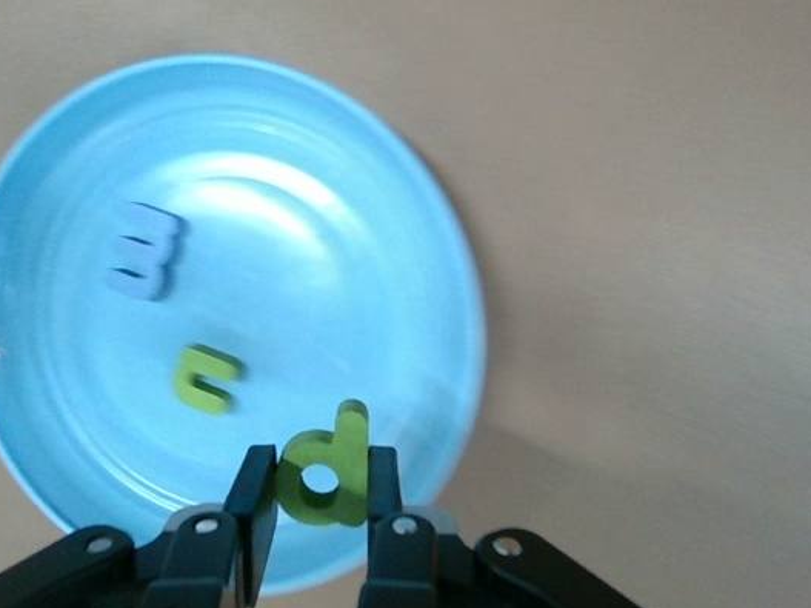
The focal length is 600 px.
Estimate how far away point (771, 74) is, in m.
0.199
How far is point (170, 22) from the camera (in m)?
0.231
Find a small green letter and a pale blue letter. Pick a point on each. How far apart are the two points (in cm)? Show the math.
Small green letter: pixel (188, 374), depth ≈ 23.3 cm
Pale blue letter: pixel (145, 251), depth ≈ 23.2 cm
Offset across the image ≈ 5.1 cm
Depth offset = 23.3 - 23.2 = 0.1 cm
Distance = sqrt(offset across the image^2 + depth offset^2) = sqrt(5.1^2 + 0.1^2) = 5.1 cm
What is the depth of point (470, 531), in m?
0.232
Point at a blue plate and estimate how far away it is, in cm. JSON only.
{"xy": [45, 210], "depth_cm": 23.3}
